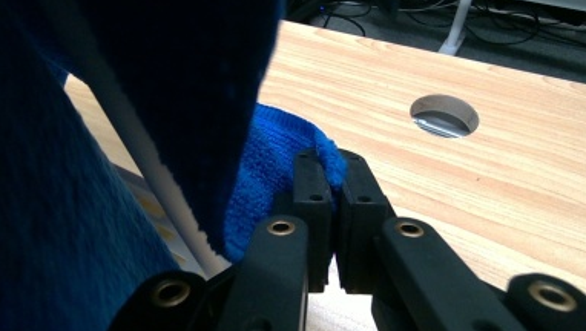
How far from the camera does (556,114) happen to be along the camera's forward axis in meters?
0.25

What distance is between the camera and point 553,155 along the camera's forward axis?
0.22 m

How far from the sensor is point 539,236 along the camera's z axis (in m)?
0.18

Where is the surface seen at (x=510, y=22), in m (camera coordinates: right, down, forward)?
(1.012, -0.669, 1.525)

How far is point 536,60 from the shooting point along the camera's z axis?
1.33 meters

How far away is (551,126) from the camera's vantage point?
0.780 feet

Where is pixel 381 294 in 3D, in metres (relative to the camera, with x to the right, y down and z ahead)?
(0.019, 0.028, 0.073)

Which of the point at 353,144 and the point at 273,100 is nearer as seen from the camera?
the point at 353,144

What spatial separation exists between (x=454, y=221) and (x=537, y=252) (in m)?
0.04

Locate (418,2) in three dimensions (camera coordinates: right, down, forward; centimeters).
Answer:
(63.6, -83.1, 167.4)

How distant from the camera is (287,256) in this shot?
0.206 ft

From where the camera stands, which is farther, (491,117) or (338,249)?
(491,117)

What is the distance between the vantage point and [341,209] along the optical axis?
83mm

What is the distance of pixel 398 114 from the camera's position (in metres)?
0.26

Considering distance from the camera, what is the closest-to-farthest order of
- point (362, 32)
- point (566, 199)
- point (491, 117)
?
point (566, 199) → point (491, 117) → point (362, 32)

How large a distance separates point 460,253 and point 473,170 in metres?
0.06

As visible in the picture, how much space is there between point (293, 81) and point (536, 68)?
1427 millimetres

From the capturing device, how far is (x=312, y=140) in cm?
11.8

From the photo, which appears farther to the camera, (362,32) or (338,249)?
(362,32)

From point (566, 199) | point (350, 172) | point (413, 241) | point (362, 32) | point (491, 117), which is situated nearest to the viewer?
point (413, 241)

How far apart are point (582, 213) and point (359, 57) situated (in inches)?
8.11

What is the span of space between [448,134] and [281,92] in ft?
0.45

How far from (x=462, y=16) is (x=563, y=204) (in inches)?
53.00
